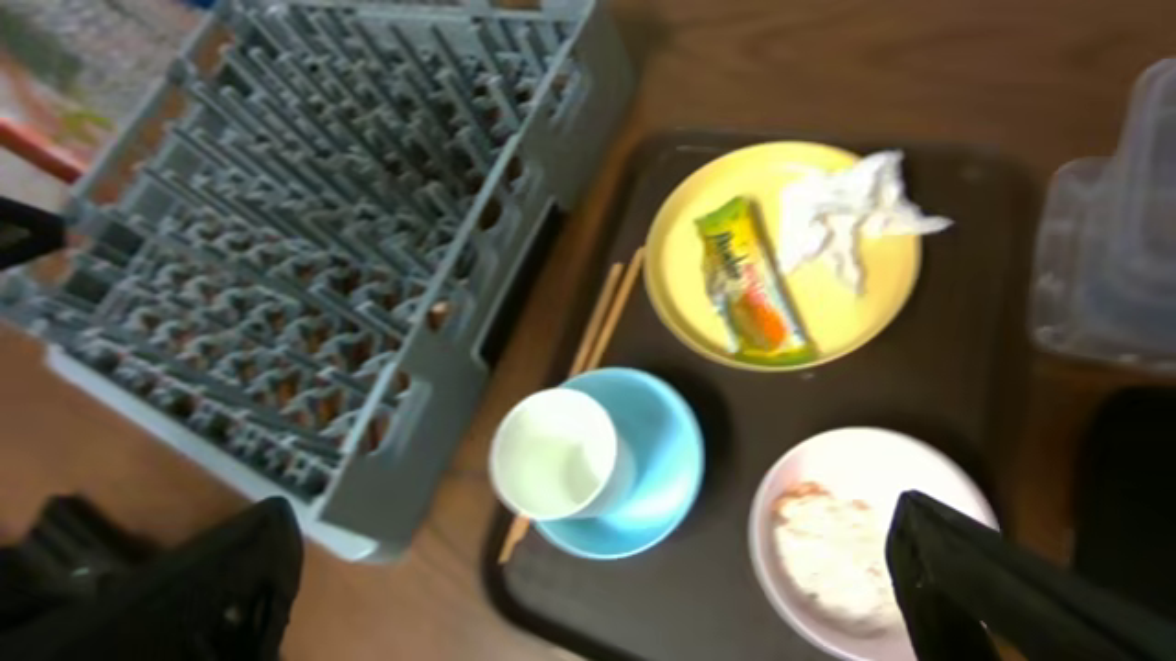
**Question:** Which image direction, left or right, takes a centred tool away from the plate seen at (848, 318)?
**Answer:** left

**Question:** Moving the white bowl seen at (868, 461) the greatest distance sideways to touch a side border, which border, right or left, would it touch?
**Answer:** left

